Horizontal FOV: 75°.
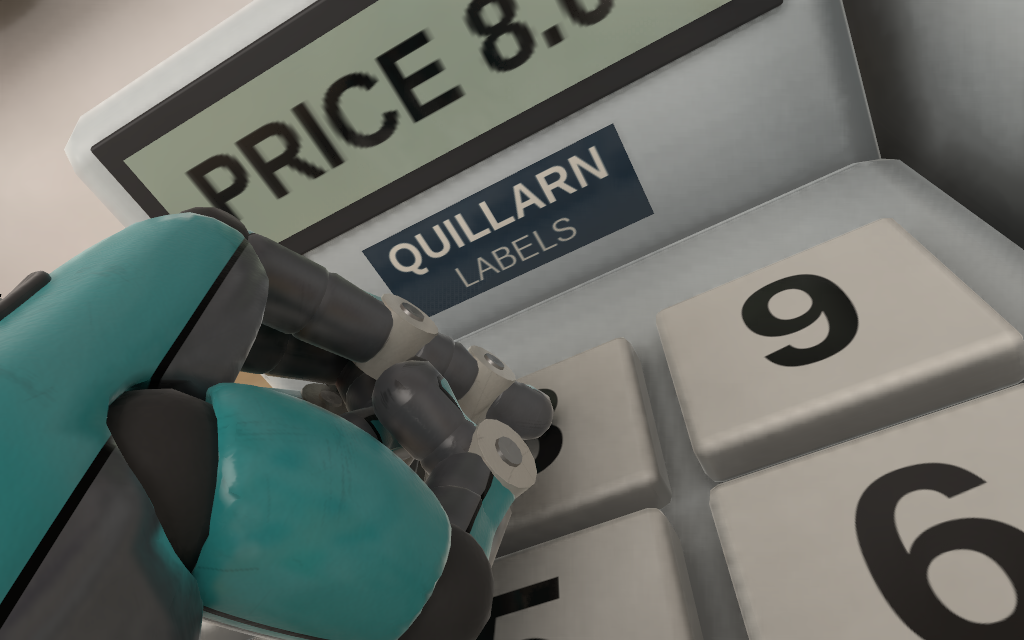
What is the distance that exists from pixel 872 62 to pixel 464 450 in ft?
0.511

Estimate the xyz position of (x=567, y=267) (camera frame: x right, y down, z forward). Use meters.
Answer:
(0.014, -0.014, 0.173)

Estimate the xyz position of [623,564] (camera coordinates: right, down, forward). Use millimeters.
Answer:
(14, 31, 86)

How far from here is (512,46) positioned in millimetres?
141

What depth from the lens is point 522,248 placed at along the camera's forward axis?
0.169m

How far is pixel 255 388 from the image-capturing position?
0.200 ft

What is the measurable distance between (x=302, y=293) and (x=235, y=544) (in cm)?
4.3

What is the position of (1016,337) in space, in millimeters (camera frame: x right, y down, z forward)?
(64, 2, 84)

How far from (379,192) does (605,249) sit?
5.8cm

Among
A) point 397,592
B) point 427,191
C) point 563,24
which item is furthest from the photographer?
point 427,191

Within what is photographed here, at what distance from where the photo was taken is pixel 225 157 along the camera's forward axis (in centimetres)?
15.6

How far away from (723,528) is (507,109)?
10.2 cm

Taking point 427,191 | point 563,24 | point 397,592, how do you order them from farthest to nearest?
point 427,191, point 563,24, point 397,592

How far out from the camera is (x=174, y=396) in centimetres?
5.7

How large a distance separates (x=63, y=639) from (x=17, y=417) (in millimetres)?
16

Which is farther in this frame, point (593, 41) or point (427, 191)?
point (427, 191)

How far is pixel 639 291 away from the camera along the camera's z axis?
15.0 cm

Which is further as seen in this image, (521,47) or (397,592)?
(521,47)

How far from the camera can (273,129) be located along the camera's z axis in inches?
5.98

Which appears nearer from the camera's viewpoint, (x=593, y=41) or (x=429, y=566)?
(x=429, y=566)

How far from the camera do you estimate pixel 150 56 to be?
367 mm

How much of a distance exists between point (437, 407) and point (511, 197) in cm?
8.5

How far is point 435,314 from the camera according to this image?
181 millimetres
